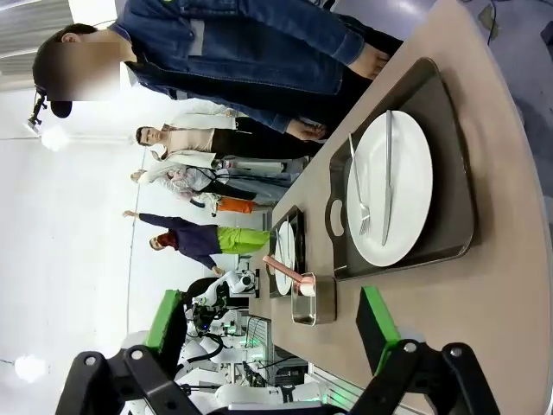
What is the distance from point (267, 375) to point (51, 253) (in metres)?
4.780

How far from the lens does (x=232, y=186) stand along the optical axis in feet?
10.139

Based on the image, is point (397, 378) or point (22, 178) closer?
point (397, 378)

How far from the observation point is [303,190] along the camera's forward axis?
3.317ft

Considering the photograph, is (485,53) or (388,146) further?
(388,146)

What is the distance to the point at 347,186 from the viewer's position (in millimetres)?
667

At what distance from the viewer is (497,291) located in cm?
27.9

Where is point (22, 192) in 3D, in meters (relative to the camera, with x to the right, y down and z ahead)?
(-4.792, -0.390, 4.501)

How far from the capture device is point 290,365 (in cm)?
209.0

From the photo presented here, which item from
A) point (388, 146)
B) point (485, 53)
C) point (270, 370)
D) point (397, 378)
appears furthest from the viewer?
point (270, 370)

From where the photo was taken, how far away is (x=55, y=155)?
4860 mm

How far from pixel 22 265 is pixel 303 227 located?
230.78 inches

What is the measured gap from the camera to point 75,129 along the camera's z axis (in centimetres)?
467.8

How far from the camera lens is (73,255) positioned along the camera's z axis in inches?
188.42

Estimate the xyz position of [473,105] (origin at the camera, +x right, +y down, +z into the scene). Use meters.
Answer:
(0.249, -0.137, 0.328)

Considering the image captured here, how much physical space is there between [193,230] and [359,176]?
10.111 ft

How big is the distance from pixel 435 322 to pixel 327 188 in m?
0.499

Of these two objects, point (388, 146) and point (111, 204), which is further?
point (111, 204)

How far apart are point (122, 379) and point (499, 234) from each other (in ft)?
1.186

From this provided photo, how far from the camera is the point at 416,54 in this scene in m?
0.439

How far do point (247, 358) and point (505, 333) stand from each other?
217.4 cm

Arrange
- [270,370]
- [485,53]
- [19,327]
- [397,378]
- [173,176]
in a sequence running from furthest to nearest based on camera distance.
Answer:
[19,327] > [173,176] > [270,370] > [485,53] > [397,378]

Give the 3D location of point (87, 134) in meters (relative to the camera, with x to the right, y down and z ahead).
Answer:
(-3.451, -1.430, 4.857)
